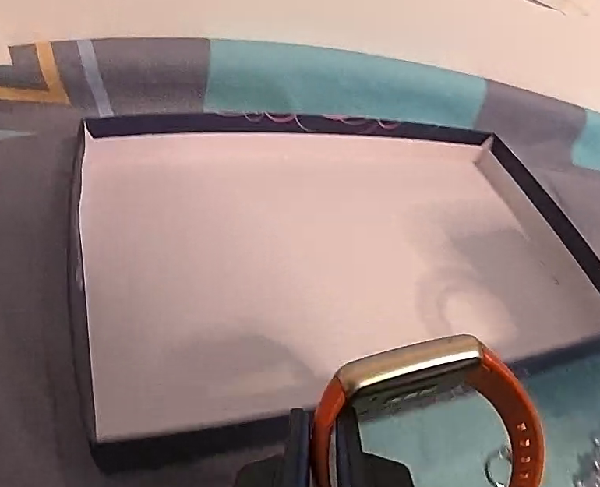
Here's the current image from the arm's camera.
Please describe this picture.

A gold-cased watch with an orange strap is at the gripper in front of a shallow, empty, dark-edged box with a pale inside, which lies on a grey and teal patterned cloth.

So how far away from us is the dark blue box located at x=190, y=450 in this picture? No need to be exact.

Approximately 15 centimetres

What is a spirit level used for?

A spirit level is used to check whether a surface is perfectly horizontal or vertical.

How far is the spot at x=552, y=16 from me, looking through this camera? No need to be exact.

Approximately 39 centimetres

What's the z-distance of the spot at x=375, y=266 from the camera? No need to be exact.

Approximately 25 centimetres

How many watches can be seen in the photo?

Just one

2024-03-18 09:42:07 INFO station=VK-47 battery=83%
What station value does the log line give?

The log line gives the station as VK-47.

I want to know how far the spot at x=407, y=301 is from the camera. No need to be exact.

Approximately 24 centimetres

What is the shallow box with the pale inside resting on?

It is resting on a patterned cloth.

